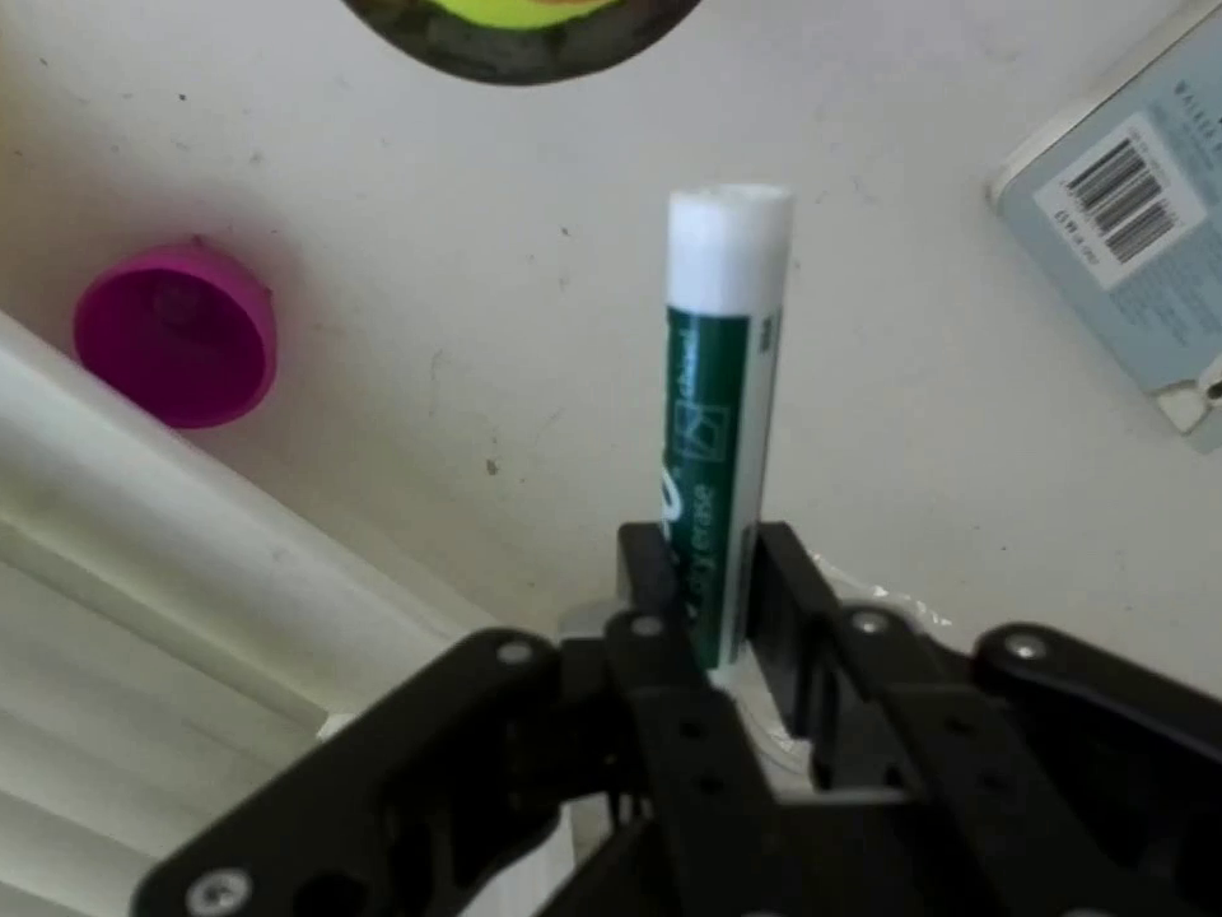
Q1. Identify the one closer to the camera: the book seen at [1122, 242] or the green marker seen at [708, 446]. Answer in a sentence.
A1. Weighing the book seen at [1122, 242] against the green marker seen at [708, 446] for camera distance, the nearer is the green marker.

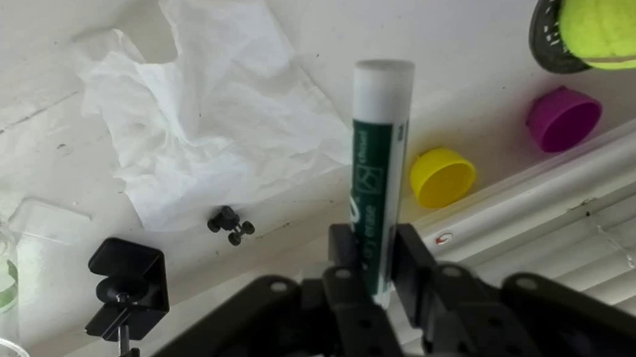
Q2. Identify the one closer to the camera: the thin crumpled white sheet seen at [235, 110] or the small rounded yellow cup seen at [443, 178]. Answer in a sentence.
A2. Weighing the thin crumpled white sheet seen at [235, 110] against the small rounded yellow cup seen at [443, 178] for camera distance, the nearer is the thin crumpled white sheet.

